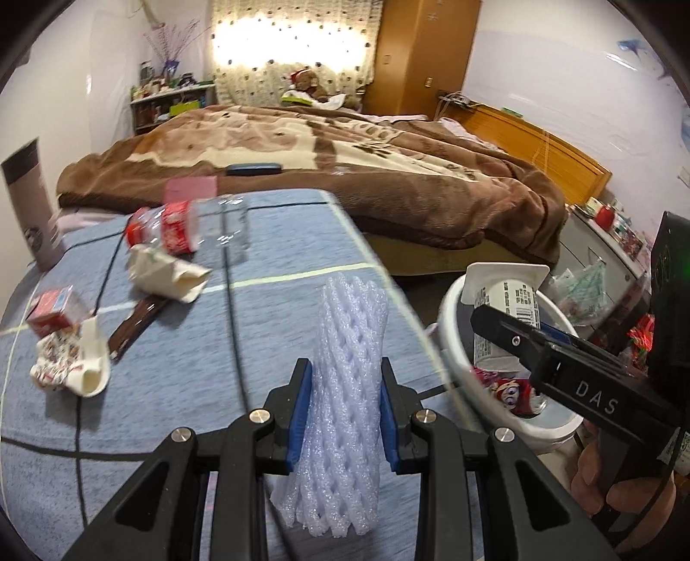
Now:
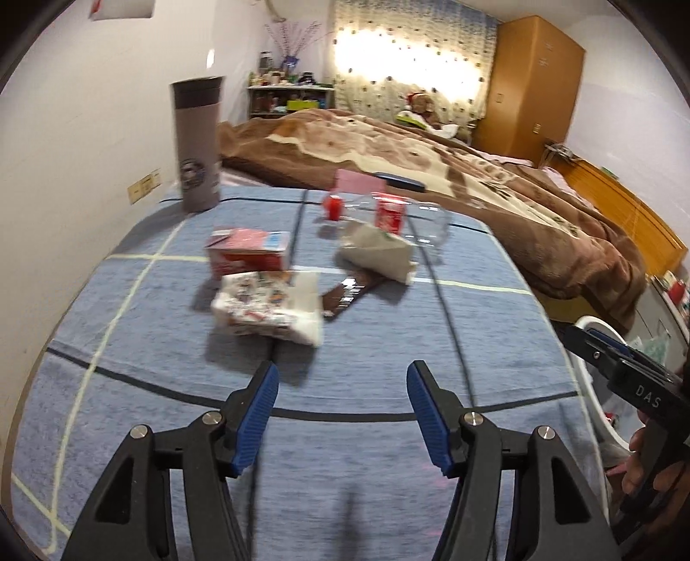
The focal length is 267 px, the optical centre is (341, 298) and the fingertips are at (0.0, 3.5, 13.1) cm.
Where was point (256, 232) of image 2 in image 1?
[54, 293]
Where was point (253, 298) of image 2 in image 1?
[59, 356]
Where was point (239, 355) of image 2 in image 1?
[62, 408]
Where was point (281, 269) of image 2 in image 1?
[70, 324]
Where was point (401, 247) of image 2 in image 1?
[163, 267]
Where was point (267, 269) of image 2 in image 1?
[62, 327]
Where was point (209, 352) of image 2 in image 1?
[47, 410]
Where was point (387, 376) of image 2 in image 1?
[157, 413]
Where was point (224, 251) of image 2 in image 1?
[34, 320]
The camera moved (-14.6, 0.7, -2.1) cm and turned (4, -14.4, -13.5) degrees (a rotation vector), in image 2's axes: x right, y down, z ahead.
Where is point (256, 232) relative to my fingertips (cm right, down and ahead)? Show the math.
In image 1: (54, 293)
Lens distortion: too large to triangulate
Depth ≈ 22.0 cm
Right of the camera ≈ -7.4 cm
Down from the camera ≈ -5.8 cm
Offset = (right, down, depth) - fingertips = (-7.4, -5.8, 22.0) - (0.0, 3.5, 13.1) = (-7.4, -9.3, 8.9) cm
Would the fingertips close on that exact spot? no
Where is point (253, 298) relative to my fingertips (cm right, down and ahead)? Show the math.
In image 1: (59, 356)
Lens distortion: too large to triangulate
Depth ≈ 20.3 cm
Right of the camera ≈ -6.9 cm
Down from the camera ≈ 0.0 cm
Offset = (right, down, depth) - fingertips = (-6.9, 0.0, 20.3) - (0.0, 3.5, 13.1) = (-6.9, -3.5, 7.2) cm
Would the fingertips close on that exact spot? no
